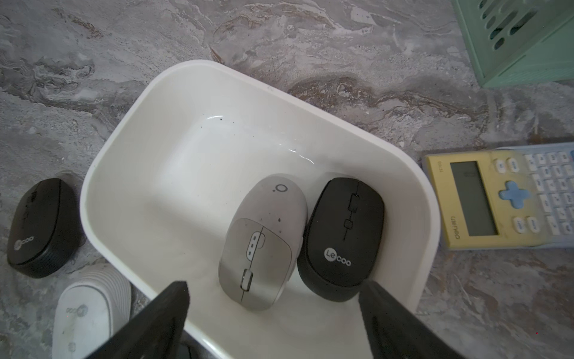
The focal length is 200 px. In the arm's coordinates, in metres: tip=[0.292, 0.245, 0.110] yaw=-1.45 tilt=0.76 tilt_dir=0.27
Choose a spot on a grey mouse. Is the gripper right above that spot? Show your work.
Grey mouse: pixel (264, 242)
Going straight down, the gripper lands at: (287, 271)
Gap right in the image ≈ -0.019 m
Gap up in the image ≈ 0.020 m
Image right, in the arm's axes = (cos(yaw), sin(yaw)) = (cos(-1.45), sin(-1.45)) = (0.121, -0.993)
Image up, in the arm's axes = (-sin(yaw), cos(yaw)) = (0.993, 0.121)
Move = gap right * image right + gap up * image up = -0.019 * (0.121, -0.993) + 0.020 * (0.993, 0.121) = (0.018, 0.021) m
Goal = tip + move = (0.292, 0.245) + (0.018, 0.021) = (0.310, 0.266) m
Distance to move = sqrt(0.018^2 + 0.021^2) = 0.028 m
Lined up (within 0.02 m)? 0.028 >= 0.02, so no
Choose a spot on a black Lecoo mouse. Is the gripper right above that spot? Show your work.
Black Lecoo mouse: pixel (342, 240)
Going straight down, the gripper lands at: (287, 271)
Gap right in the image ≈ 0.044 m
Gap up in the image ≈ 0.023 m
Image right, in the arm's axes = (cos(yaw), sin(yaw)) = (cos(-1.45), sin(-1.45)) = (0.121, -0.993)
Image up, in the arm's axes = (-sin(yaw), cos(yaw)) = (0.993, 0.121)
Move = gap right * image right + gap up * image up = 0.044 * (0.121, -0.993) + 0.023 * (0.993, 0.121) = (0.028, -0.041) m
Goal = tip + move = (0.292, 0.245) + (0.028, -0.041) = (0.320, 0.204) m
Distance to move = sqrt(0.028^2 + (-0.041)^2) = 0.050 m
Lined up (within 0.02 m)? 0.050 >= 0.02, so no
